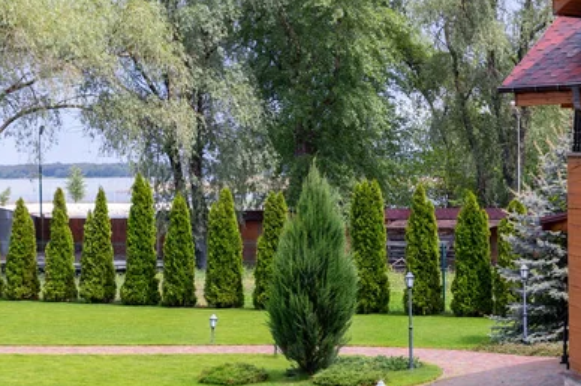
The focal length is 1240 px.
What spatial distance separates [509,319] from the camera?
2510 cm

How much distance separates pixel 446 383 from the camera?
20109mm

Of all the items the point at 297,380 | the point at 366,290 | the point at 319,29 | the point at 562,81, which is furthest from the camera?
the point at 319,29

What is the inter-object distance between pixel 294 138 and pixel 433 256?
658 inches

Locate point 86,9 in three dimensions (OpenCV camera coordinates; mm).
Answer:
(-6058, -5440, 37115)

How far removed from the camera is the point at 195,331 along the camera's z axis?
91.8ft

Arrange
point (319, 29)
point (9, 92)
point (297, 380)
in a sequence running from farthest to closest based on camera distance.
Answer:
point (319, 29) > point (9, 92) > point (297, 380)

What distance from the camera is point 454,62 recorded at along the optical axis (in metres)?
49.6

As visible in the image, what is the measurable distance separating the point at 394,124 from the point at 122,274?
14374mm

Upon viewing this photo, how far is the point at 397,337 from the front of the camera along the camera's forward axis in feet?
87.2

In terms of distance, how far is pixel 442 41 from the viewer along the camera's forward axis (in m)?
49.7

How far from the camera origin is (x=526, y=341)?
24.7 m

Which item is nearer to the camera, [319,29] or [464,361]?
[464,361]

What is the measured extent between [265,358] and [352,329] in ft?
16.4

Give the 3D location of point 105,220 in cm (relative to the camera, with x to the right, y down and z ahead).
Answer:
(-510, 77, 3439)

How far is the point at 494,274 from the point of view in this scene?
98.9ft

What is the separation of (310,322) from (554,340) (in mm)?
6497

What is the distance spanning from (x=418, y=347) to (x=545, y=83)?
9369 mm

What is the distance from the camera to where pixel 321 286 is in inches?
811

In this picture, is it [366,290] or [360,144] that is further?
[360,144]

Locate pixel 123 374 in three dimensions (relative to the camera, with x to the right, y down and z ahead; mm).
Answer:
(-2877, 3138, 21447)

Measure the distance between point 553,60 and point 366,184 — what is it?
14.7m

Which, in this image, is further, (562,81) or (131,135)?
(131,135)
